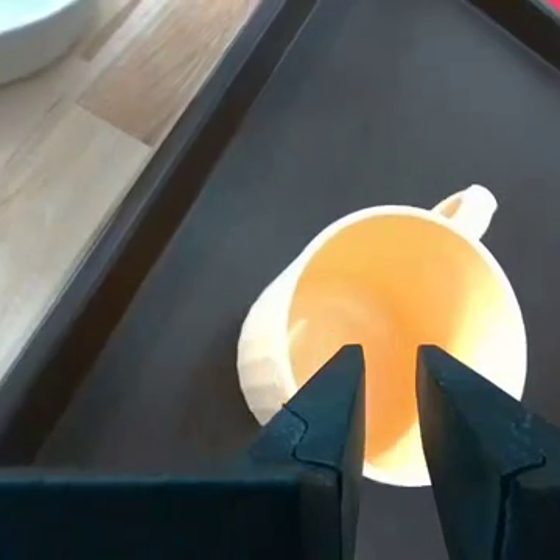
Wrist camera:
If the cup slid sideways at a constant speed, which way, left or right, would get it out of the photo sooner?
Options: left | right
right
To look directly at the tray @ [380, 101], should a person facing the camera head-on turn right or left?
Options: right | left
left
